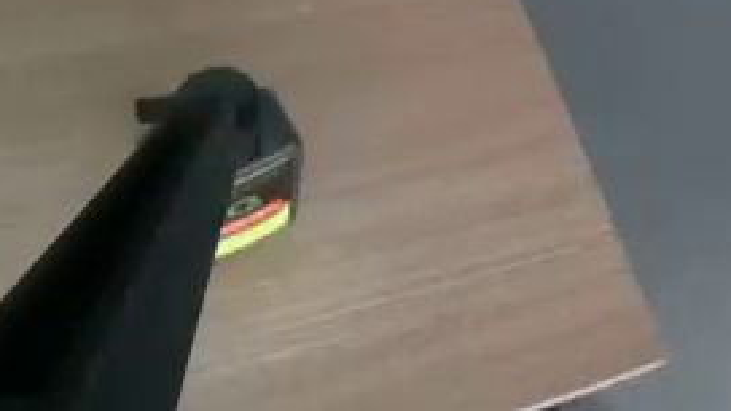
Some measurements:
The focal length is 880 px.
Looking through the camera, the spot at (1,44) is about 49.8 centimetres away.
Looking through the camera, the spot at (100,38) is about 50.8 centimetres away.
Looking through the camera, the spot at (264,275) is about 47.4 centimetres away.
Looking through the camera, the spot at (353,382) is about 46.0 centimetres away.
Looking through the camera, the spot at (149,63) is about 50.7 centimetres away.
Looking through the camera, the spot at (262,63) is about 51.9 centimetres away.
